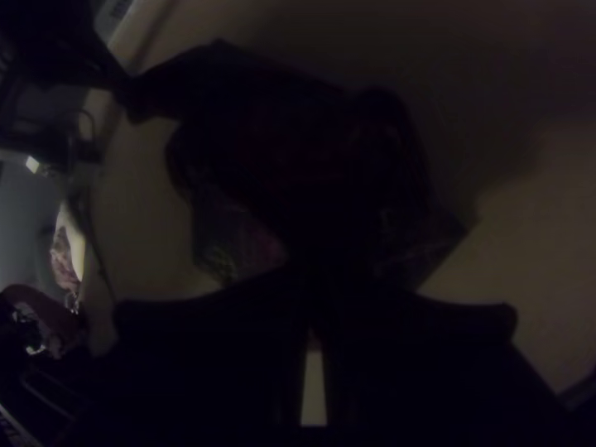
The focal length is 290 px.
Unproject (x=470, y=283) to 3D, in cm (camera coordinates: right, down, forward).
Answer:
(10.8, 4.1, 15.5)

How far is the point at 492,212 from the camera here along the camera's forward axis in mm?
146

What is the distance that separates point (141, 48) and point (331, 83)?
0.399 metres

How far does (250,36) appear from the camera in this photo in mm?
238

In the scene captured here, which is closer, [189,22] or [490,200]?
[490,200]

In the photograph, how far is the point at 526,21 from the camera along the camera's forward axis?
0.371 ft

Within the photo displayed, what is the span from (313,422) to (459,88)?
0.959ft

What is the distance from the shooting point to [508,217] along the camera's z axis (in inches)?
5.54

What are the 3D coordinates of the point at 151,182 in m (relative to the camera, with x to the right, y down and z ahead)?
(-0.185, -0.047, 0.323)

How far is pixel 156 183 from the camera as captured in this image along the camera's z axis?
31.7cm

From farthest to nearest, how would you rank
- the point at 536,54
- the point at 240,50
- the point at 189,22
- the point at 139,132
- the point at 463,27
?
the point at 139,132 → the point at 189,22 → the point at 240,50 → the point at 463,27 → the point at 536,54

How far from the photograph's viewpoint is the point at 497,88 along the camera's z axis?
0.136m

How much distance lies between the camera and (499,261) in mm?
145

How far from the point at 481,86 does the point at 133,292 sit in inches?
18.44

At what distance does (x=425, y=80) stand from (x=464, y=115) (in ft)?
0.121

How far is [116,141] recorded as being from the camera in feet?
1.289

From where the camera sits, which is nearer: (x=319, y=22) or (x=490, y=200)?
(x=490, y=200)

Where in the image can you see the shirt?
(251, 157)
